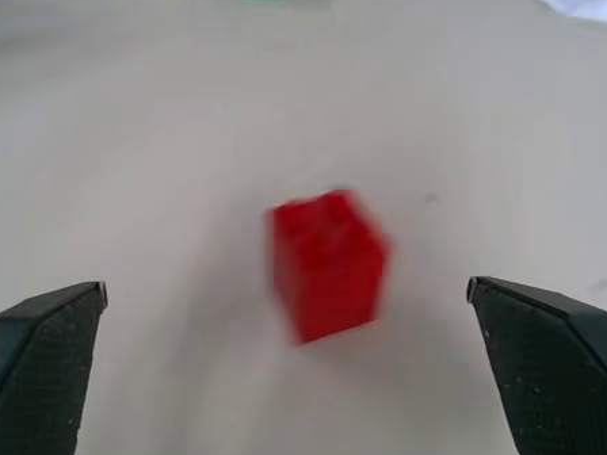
what is distance of the spot at (606, 423) to the camera
A) 6.7 cm
B) 12.6 cm
A

Which has more distance from the camera: the spot at (363, 318) or the spot at (564, 393)?
A) the spot at (564, 393)
B) the spot at (363, 318)
B

Estimate the camera's range to the spot at (567, 438).
A) 7.3 cm
B) 3.5 cm
A

the depth at the spot at (264, 417)?
A) 10.7 cm
B) 15.7 cm
B

The spot at (562, 340) is how far from the camera?
A) 11.2 cm
B) 16.7 cm
C) 7.6 cm
C

what depth is the spot at (354, 256) at
A) 27.3 cm
B) 45.7 cm
C) 16.3 cm
C

How far apart, point to point, are the spot at (606, 423) and the spot at (564, 393)?
0.8 cm

